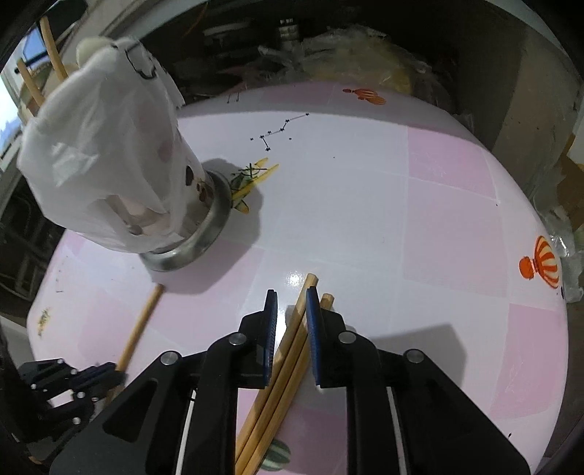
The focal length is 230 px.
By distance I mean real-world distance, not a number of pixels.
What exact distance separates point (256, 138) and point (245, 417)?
268 mm

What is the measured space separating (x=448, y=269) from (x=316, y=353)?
0.403 ft

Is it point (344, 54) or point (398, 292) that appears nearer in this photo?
point (398, 292)

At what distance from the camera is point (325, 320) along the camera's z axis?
94 millimetres

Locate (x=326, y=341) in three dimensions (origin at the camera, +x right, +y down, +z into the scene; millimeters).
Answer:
(14, 39, 80)

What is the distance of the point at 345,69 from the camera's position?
25.0cm

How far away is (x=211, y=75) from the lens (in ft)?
1.591

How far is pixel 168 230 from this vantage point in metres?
0.135

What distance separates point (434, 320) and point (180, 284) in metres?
0.197

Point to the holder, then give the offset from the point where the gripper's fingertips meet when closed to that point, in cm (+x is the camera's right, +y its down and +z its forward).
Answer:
[191, 240], offset (-8.3, -3.7, 4.7)

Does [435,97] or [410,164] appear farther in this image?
[435,97]

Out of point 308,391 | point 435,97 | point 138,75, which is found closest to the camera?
point 138,75

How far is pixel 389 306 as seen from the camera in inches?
5.25

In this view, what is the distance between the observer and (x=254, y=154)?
22.8 cm

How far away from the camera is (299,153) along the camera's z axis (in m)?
0.214

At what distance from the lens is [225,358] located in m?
0.067

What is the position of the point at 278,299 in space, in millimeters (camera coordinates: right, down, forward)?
(-8, 40, 151)
